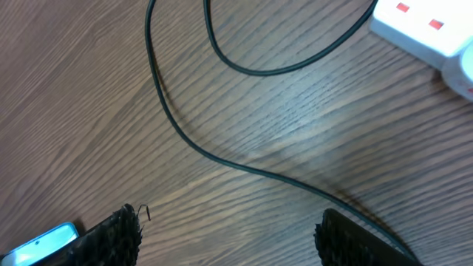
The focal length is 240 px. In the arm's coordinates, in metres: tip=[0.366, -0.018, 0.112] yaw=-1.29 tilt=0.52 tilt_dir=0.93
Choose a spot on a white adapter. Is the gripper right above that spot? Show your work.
White adapter: pixel (426, 26)
Going straight down, the gripper lands at: (281, 168)
Gap right in the picture ≈ 0.095 m
Gap up in the picture ≈ 0.103 m
Picture right, in the arm's axes = (cos(yaw), sin(yaw)) = (cos(-1.29), sin(-1.29)) = (0.277, -0.961)
Picture up, in the arm's axes = (-sin(yaw), cos(yaw)) = (0.961, 0.277)
Move = gap right × picture right + gap up × picture up = 0.095 × (0.277, -0.961) + 0.103 × (0.961, 0.277) = (0.125, -0.063) m
New position = tip + move = (0.366, -0.018) + (0.125, -0.063) = (0.491, -0.081) m
Length of the move = √(0.125² + (-0.063)²) = 0.140 m
Lined up (within 0.02 m)? 0.140 ≥ 0.02, so no
